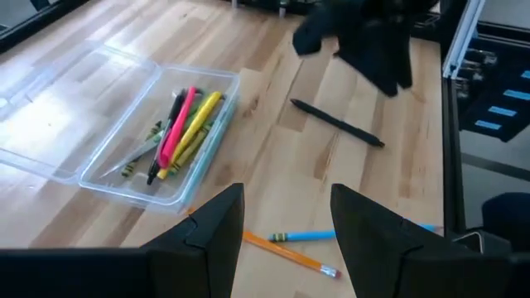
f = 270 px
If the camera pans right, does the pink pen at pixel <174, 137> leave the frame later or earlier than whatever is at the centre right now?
Earlier
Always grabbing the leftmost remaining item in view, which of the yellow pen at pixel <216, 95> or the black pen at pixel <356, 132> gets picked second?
The black pen
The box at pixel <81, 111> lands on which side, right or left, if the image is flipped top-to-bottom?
Left
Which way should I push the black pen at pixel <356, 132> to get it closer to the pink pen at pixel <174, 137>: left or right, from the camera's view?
Left
